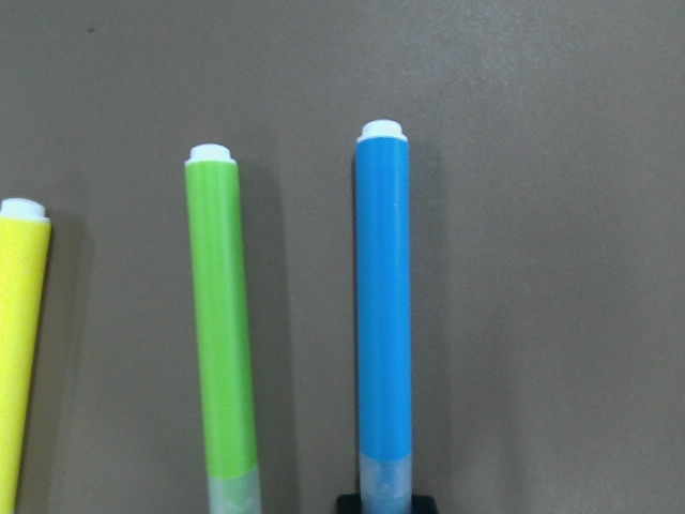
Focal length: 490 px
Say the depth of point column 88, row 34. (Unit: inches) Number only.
6.3
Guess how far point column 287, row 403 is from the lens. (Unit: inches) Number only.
6.2
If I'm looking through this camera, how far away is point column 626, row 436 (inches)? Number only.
5.9
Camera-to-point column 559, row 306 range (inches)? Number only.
6.0
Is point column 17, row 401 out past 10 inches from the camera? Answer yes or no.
No
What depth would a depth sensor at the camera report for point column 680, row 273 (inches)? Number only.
5.9
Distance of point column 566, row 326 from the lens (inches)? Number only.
6.0
